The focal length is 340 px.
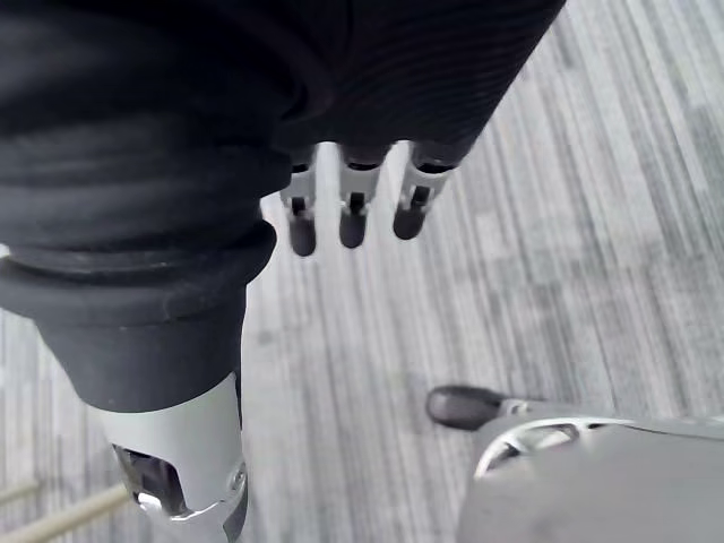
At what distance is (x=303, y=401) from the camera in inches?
23.64

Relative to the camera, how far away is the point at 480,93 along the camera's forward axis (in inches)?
3.17

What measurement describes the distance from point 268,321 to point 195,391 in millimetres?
597

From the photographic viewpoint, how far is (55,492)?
703 millimetres

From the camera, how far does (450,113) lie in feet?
0.281

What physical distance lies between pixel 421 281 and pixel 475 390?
0.196m

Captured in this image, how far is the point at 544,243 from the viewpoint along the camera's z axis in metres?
0.557

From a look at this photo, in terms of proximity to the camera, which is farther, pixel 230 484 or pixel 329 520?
pixel 329 520

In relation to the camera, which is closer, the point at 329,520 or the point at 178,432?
the point at 178,432

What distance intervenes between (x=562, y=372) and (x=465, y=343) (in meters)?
0.146

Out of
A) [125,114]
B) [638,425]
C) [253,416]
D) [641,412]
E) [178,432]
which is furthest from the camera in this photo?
[253,416]

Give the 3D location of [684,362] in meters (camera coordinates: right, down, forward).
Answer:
(0.480, 0.112, 0.489)

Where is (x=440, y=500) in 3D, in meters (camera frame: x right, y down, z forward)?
(0.134, 0.328, 0.523)

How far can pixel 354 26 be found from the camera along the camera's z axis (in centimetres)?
5.5

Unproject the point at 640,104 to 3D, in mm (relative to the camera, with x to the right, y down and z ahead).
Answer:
(473, -297, 555)

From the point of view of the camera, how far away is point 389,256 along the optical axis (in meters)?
0.611

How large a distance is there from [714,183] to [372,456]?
679 millimetres

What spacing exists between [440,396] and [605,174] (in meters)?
0.446

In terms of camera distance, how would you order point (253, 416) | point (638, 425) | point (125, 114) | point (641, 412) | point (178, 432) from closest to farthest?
point (125, 114), point (178, 432), point (638, 425), point (641, 412), point (253, 416)

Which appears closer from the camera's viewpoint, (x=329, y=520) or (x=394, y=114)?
(x=394, y=114)

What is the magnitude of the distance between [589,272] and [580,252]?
3.3 centimetres

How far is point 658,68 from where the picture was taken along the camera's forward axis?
1.829ft

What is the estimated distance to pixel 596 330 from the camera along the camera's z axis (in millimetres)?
521
